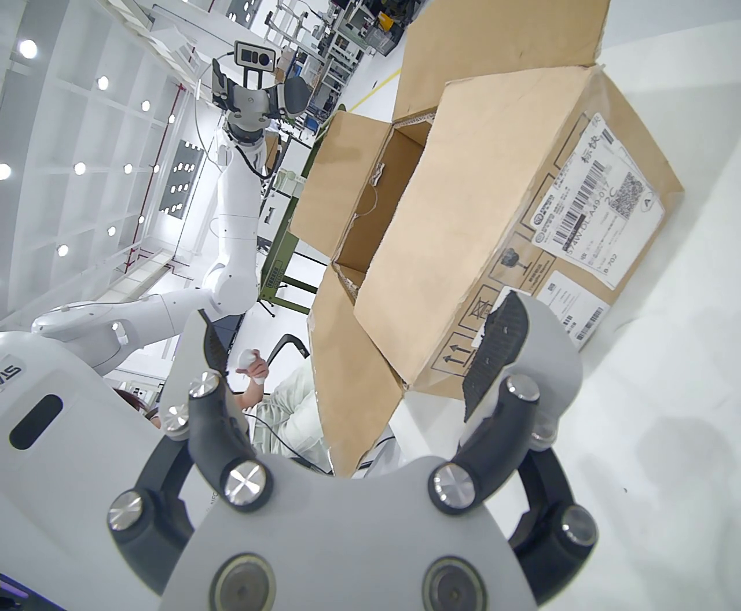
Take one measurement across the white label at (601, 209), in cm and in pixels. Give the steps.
Physical size ≈ 7.9 cm
Endpoints: (569, 263), (632, 159)
Apparent size = sqrt((632 - 569)^2 + (263 - 159)^2) = 122 px
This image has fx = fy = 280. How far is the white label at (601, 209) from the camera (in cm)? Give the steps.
Depth = focal length * physical size / apparent size = 280 * 7.9 / 122 = 18.1 cm
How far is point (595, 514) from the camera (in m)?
0.197
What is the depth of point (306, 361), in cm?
100.0
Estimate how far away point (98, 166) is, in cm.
459.5
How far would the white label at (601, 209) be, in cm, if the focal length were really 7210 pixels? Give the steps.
Depth = focal length * physical size / apparent size = 7210 * 7.9 / 122 = 466.9 cm
